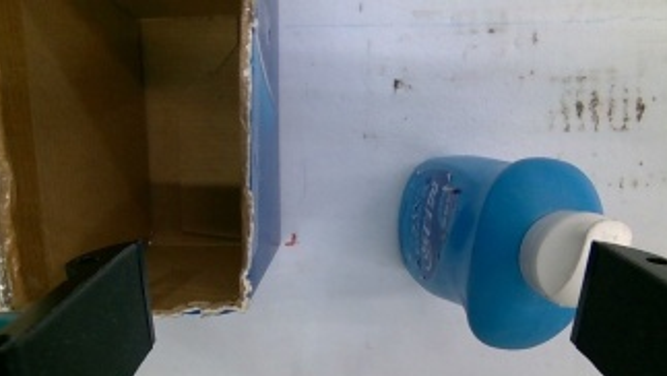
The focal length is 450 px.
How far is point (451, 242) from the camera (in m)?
0.219
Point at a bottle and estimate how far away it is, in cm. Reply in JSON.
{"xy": [502, 222], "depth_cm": 17.1}
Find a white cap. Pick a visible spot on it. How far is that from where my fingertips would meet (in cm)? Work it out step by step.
Where the fingertips would meet: pixel (360, 277), depth ≈ 11.4 cm
White cap: pixel (560, 236), depth ≈ 14.6 cm
Forward = object depth − fingertip depth = 14.6 − 11.4 = 3.2 cm
Right of the fingertips ≈ 6.8 cm
Down from the fingertips ≈ -1.1 cm
Total distance = √(forward² + right² + down²) = √(3.2² + 6.8² + (-1.1)²) = 7.6 cm
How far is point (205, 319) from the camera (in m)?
0.348
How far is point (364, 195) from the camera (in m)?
0.335
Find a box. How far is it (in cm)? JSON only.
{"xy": [126, 85], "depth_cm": 28.4}
